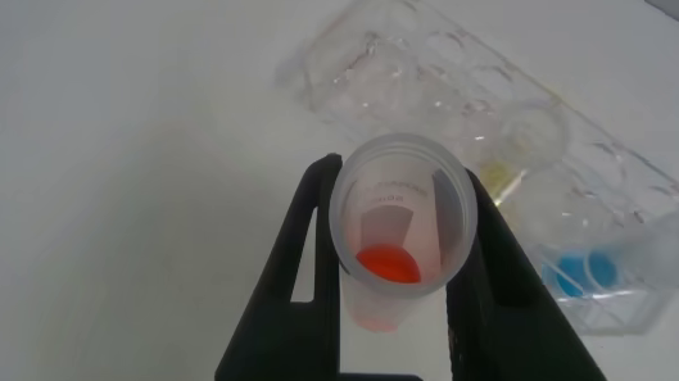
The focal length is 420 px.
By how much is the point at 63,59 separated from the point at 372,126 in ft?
0.86

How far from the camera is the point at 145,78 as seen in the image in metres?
0.34

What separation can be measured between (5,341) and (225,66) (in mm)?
245

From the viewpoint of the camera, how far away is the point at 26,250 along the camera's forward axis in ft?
0.98

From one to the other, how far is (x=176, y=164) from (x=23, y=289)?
0.13 meters

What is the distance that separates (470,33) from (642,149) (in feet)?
0.51

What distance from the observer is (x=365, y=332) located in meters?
0.27

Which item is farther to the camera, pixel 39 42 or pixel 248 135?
pixel 39 42

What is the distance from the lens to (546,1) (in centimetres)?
33.8

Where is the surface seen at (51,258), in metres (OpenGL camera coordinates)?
(-0.202, -0.048, -0.297)

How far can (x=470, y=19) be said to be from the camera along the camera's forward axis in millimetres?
337

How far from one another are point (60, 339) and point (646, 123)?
1.441ft

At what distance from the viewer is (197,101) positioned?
0.33 m

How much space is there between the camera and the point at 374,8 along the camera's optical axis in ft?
1.13

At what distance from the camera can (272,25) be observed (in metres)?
0.35

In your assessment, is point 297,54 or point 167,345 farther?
point 297,54

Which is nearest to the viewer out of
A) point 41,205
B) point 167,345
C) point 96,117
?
point 167,345

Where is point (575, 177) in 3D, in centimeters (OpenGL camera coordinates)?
(13.3, 0.7, -22.8)

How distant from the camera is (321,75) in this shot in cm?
32.9

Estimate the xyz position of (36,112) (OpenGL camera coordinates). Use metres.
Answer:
(-0.239, 0.062, -0.335)

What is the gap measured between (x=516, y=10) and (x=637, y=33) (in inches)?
3.80

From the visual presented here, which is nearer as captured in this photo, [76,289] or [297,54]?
[76,289]

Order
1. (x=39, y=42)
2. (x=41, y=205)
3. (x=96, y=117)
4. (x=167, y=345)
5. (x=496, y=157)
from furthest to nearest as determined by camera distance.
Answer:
(x=39, y=42), (x=96, y=117), (x=41, y=205), (x=167, y=345), (x=496, y=157)
